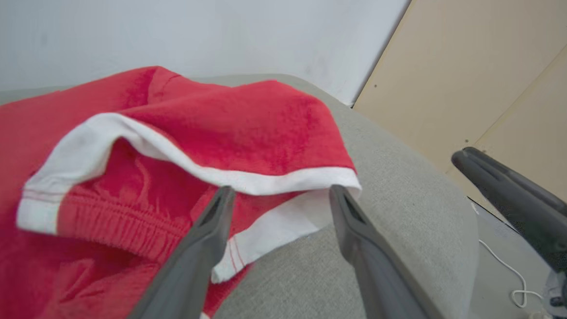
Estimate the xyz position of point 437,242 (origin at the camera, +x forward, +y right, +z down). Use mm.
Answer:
(285, 183, 98)

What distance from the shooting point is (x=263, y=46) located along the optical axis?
0.65 m

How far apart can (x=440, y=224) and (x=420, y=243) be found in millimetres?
68

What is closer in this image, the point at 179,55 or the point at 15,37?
the point at 15,37

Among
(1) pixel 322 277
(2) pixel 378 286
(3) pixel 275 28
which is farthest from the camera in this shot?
(3) pixel 275 28

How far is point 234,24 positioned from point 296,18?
0.22 metres

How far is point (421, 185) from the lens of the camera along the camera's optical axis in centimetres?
38.3

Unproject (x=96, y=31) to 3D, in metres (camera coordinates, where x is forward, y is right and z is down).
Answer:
(0.362, -0.304, -0.209)

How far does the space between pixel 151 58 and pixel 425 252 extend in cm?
54.7

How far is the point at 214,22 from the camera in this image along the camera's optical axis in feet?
1.66

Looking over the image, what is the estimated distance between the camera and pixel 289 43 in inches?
28.52

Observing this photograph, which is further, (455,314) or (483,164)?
(455,314)

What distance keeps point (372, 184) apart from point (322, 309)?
195mm

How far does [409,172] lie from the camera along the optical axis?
1.309 ft

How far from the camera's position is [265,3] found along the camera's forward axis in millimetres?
573

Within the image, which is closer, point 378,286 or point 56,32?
point 378,286

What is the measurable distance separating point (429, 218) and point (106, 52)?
568mm

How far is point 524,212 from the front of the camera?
0.396 feet

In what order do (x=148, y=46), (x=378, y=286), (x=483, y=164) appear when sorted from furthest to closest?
(x=148, y=46) → (x=483, y=164) → (x=378, y=286)

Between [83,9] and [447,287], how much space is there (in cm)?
59.6

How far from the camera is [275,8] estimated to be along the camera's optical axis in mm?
605

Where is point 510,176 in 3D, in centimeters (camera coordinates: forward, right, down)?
(12.6, 12.1, 0.9)

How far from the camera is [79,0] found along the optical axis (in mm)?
325
